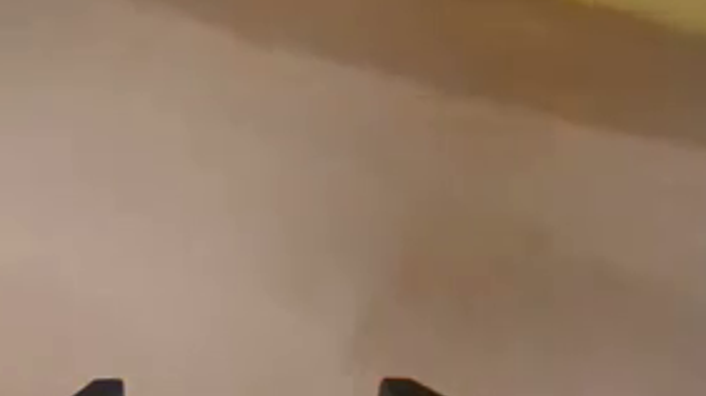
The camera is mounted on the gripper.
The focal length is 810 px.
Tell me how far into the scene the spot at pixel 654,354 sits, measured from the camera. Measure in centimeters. Somewhere near 19.2 centimeters.
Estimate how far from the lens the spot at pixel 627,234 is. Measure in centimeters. It's roughly 19.2 centimeters from the lens.
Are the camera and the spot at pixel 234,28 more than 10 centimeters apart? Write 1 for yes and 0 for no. 1
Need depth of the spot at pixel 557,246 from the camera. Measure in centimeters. That's 19.4 centimeters.
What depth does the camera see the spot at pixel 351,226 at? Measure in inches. 7.9 inches.
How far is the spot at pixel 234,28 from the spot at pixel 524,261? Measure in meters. Roughly 0.088 meters in a straight line.
